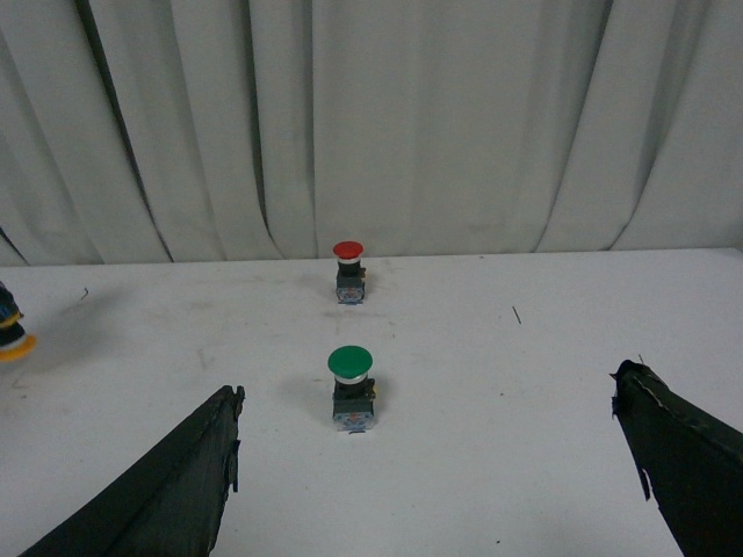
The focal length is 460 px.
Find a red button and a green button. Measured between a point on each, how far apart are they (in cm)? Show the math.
Red button: at (346, 250), depth ≈ 57.9 cm
Green button: at (350, 362), depth ≈ 39.0 cm
Difference in the image plane ≈ 11.0 cm
Depth difference = 57.9 − 39.0 = 18.9 cm
Distance = √(difference in the image plane² + depth difference²) = √(11.0² + 18.9²) = 21.9 cm
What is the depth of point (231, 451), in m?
0.095
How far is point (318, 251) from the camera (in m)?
0.710
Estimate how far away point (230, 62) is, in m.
0.533
